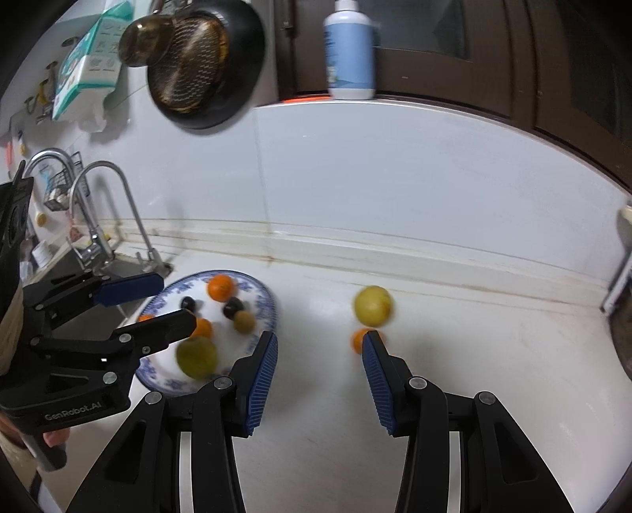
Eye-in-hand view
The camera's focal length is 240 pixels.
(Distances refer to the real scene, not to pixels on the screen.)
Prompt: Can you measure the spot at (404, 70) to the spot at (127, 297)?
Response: 40.5 centimetres

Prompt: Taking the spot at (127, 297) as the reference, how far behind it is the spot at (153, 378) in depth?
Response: 8.5 centimetres

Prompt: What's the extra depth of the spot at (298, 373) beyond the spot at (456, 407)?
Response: 17.9 centimetres

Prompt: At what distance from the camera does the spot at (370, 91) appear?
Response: 24.0 centimetres

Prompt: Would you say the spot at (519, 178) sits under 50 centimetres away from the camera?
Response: Yes

